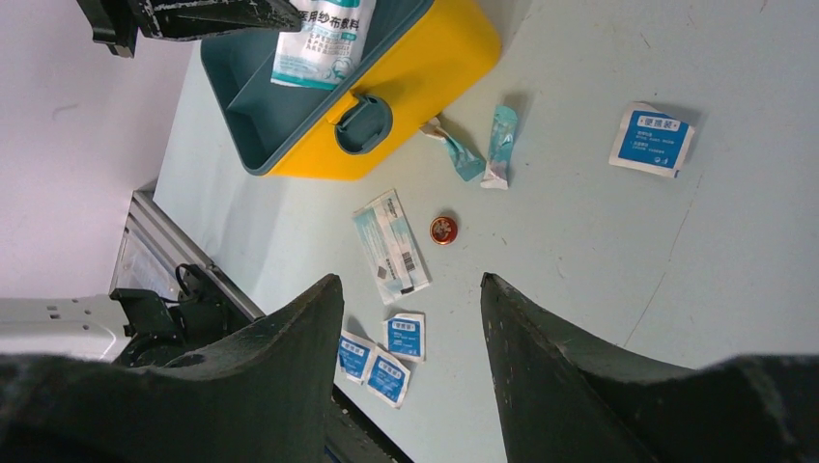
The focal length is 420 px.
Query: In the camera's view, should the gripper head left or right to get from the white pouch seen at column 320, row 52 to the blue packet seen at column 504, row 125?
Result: right
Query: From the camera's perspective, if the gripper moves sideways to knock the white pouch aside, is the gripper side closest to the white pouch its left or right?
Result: left
